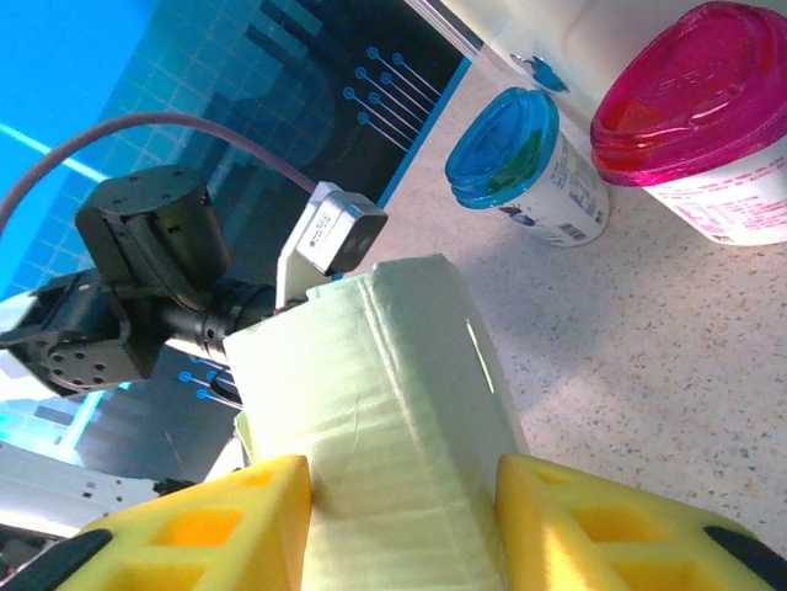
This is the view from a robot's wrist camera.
1. Where would you grab the pink-lidded cup located at (690, 126), its right or left side, to pull it out toward the nearest side edge of the image?
right
2. With left and right reversed by mistake, which of the pink-lidded cup located at (690, 126) or the blue-lidded cup located at (512, 163) would be picked as 'the one on the right'?
the blue-lidded cup
3. If a flash went off at the camera, which object would its light reach last, the blue-lidded cup located at (512, 163) or the pink-lidded cup located at (690, 126)?
the blue-lidded cup
4. Would shoving the blue-lidded cup located at (512, 163) leftward bring it closer to the middle of the picture?
yes
5. Advising a photographer using on-camera flash on two matching objects: which risks being underexposed, the blue-lidded cup located at (512, 163) or the pink-lidded cup located at (690, 126)?
the blue-lidded cup
